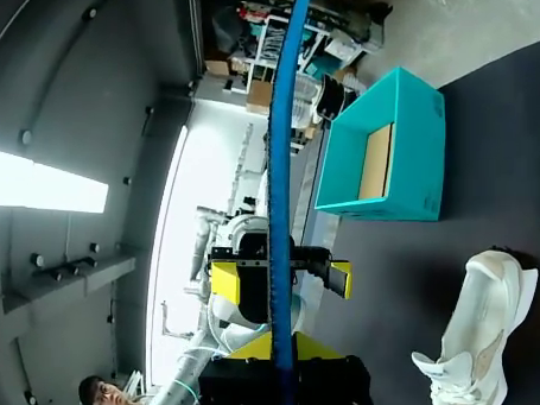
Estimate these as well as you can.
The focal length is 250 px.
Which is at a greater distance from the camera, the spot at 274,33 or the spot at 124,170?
spot at 124,170
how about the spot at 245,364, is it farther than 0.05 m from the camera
yes
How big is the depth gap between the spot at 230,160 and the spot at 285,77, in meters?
4.72
